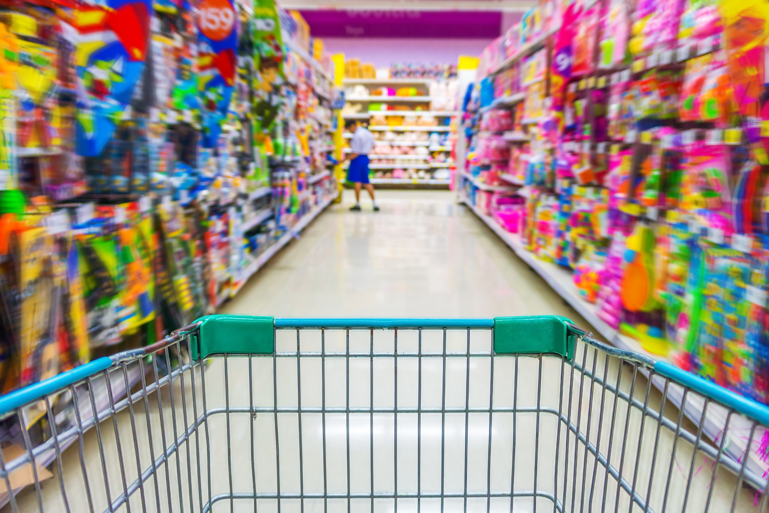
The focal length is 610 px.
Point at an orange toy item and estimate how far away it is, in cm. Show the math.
Pixel: (639, 271)
Opposite edges: (636, 311), (642, 224)
Apparent size = sqrt((642 - 636)**2 + (311 - 224)**2) = 87 px
Actual size ~ 38.0 cm
Distance = focal length * actual size / apparent size = 610 * 38.0 / 87 = 266.4 cm
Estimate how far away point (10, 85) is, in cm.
176.2
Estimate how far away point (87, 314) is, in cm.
211.3
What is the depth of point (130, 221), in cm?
232.3
